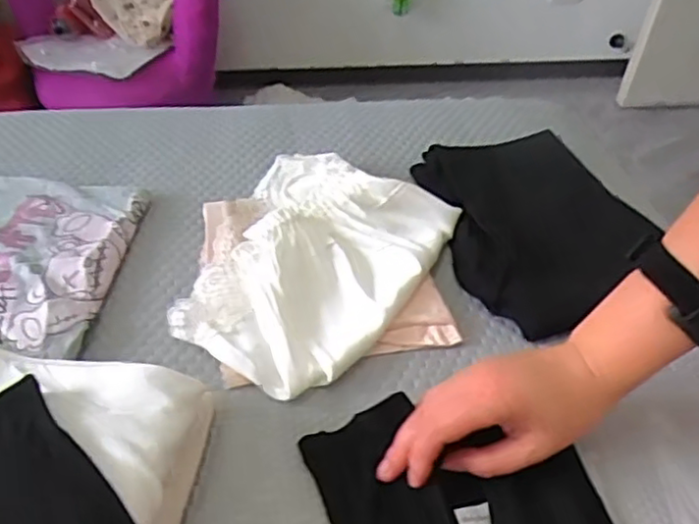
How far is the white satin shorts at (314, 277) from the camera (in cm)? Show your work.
Edges: (167, 325), (456, 325)
Physical size ≈ 25.4 cm
Apparent size = 456 − 167 = 289 px
Focal length ≈ 680 px
Depth = focal length × physical size ÷ apparent size = 680 × 25.4 ÷ 289 = 59.8 cm
